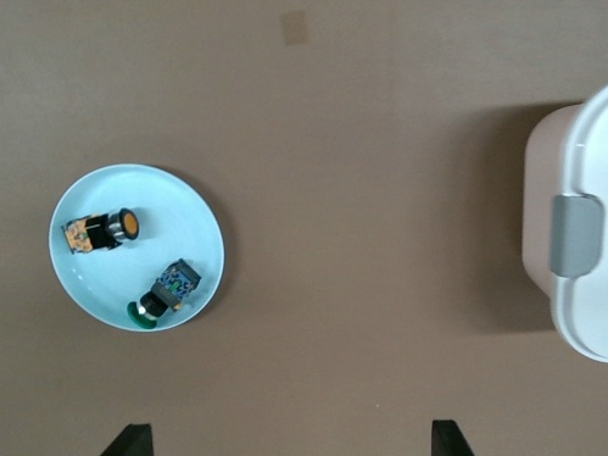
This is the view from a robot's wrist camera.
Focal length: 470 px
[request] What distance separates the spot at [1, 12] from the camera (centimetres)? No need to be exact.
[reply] Somewhere near 48 cm.
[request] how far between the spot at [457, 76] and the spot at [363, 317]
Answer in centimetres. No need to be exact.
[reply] Roughly 28 cm.
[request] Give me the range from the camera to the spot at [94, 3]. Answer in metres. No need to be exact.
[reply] It's roughly 0.48 m from the lens.
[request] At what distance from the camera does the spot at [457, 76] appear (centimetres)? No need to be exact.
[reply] About 48 cm from the camera.
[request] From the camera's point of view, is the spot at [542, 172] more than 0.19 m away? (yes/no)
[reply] yes
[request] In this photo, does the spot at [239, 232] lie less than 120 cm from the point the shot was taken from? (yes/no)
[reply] yes
